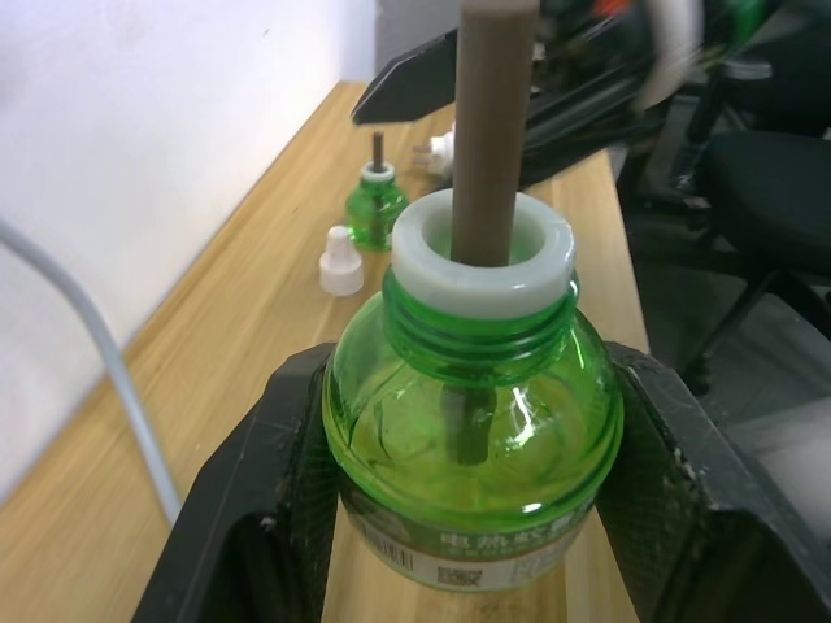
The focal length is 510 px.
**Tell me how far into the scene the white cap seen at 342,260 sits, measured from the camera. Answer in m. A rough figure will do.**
0.29

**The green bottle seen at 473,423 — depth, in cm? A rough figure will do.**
7

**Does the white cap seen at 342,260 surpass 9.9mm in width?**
Yes.

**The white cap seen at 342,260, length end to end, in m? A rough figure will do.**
0.04

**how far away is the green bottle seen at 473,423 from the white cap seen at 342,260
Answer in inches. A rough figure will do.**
9

